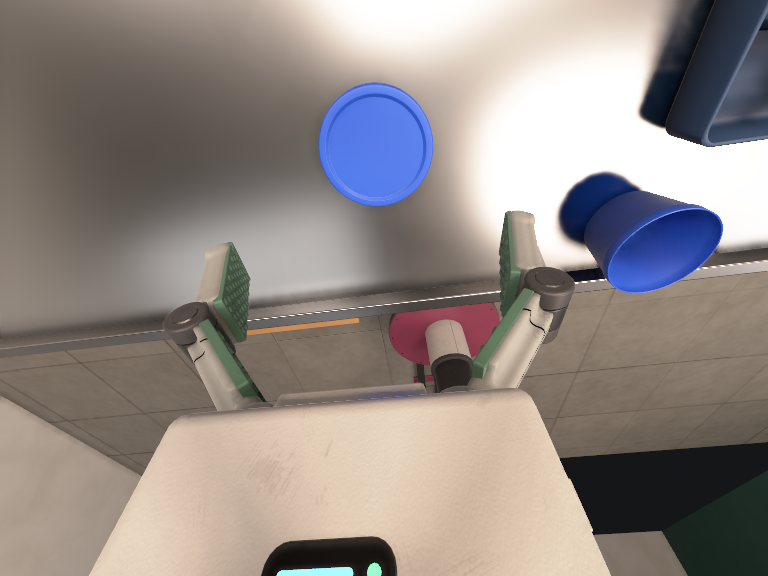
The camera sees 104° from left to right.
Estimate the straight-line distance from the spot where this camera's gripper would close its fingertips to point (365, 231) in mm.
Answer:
106

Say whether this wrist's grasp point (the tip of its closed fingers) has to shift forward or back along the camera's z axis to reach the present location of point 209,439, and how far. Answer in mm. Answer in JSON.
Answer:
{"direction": "back", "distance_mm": 98}

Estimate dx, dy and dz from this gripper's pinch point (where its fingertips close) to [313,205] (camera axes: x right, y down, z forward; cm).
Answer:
(-4.9, -4.6, 8.6)

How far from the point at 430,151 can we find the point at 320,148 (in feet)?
0.251

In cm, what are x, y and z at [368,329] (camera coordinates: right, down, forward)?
(-8.5, 22.8, 164.6)

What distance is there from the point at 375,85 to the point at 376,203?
0.251ft

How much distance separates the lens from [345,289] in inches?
11.79

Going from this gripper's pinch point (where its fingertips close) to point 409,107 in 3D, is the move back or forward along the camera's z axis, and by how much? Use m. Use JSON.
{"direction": "forward", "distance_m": 0.036}

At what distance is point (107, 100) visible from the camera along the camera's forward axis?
0.195 metres

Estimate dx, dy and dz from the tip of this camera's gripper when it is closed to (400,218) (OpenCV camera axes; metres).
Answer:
(0.022, -0.037, 0.095)

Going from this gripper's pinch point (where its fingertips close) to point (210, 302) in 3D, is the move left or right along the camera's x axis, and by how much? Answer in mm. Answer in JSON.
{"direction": "left", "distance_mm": 59}

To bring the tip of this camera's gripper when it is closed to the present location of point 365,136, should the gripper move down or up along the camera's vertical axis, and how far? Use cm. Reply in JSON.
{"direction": "up", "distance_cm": 8.2}

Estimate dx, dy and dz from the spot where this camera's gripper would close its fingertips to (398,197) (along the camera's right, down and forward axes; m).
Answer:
(0.019, -0.048, 0.074)

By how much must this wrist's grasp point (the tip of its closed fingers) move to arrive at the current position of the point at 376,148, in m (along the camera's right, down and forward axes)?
(0.003, -0.076, 0.053)

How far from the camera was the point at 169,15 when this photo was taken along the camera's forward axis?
0.557 ft

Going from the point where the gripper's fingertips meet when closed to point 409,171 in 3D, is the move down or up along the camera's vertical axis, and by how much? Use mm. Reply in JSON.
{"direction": "up", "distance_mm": 64}

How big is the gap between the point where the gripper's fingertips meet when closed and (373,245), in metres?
0.113

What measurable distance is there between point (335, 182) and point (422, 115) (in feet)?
0.246

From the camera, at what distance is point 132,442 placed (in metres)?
2.432

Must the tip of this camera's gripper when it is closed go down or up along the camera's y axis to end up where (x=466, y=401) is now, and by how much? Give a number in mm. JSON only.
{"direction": "down", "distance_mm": 43}
